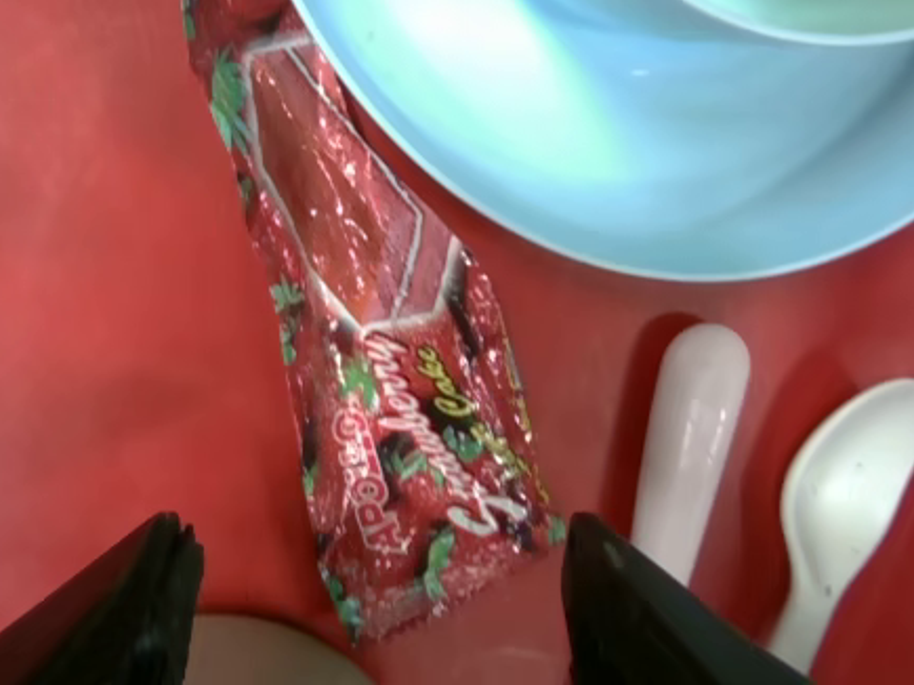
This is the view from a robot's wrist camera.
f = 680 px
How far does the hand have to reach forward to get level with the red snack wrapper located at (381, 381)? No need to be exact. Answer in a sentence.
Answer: For the fingertips to be even with the red snack wrapper located at (381, 381), the arm must advance 5 centimeters.
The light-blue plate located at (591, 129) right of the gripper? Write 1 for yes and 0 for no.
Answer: 1
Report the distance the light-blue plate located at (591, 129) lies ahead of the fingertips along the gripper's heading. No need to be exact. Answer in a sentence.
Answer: The along-axis distance from the fingertips to the light-blue plate located at (591, 129) works out to 8 centimeters.
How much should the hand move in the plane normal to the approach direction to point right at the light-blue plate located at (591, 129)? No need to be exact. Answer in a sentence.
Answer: Aligning the claw with the light-blue plate located at (591, 129) in gripper coordinates takes 5 centimeters right and 4 centimeters up.
